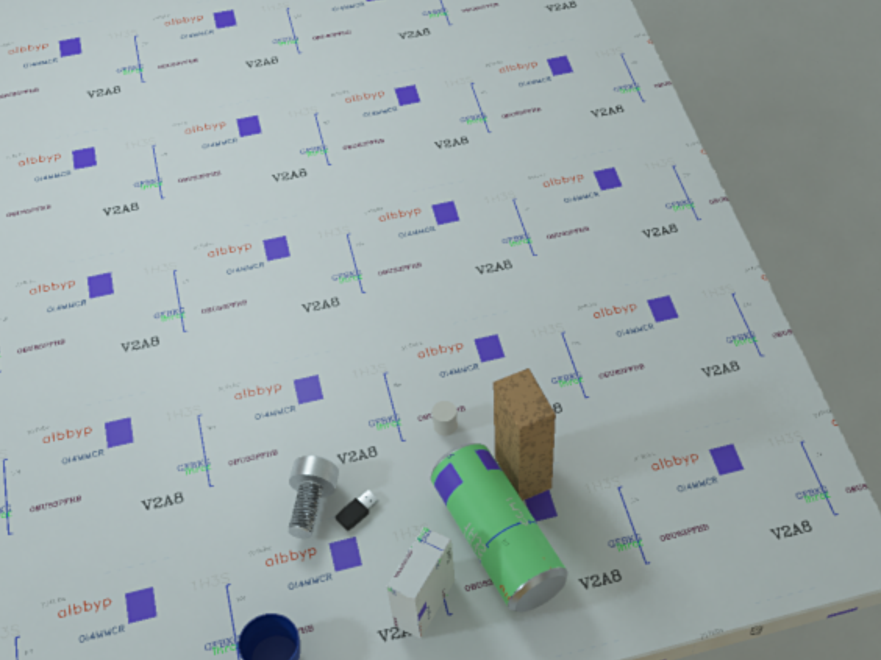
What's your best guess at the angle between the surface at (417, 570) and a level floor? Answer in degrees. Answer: Around 0°.
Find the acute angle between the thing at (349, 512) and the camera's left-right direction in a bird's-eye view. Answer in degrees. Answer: Around 44°.
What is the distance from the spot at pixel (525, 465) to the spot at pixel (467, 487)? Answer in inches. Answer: Around 1.9 in.
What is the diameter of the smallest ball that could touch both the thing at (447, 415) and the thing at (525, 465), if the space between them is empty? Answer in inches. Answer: Around 1.7 in.
